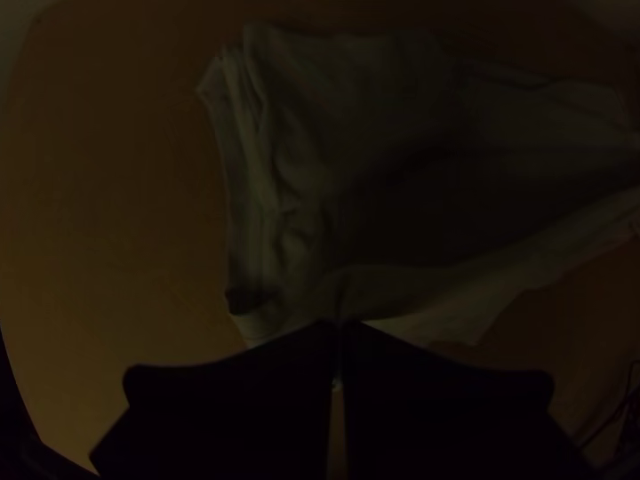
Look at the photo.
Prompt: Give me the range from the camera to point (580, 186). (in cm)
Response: 20.1 cm

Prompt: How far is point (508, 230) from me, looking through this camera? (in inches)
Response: 7.6 in

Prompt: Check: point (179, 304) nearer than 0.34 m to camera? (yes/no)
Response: Yes

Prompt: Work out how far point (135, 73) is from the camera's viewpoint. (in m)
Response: 0.223 m

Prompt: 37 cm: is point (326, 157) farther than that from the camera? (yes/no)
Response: No

